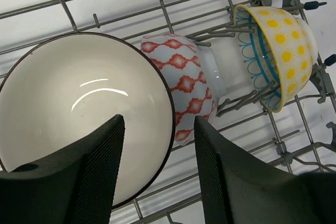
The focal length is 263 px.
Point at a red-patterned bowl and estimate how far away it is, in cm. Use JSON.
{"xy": [190, 71], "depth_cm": 22.3}
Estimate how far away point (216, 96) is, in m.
0.24
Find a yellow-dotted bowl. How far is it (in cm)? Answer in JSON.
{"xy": [287, 51], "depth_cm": 22.6}
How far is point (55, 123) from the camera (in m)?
0.18
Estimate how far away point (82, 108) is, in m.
0.19
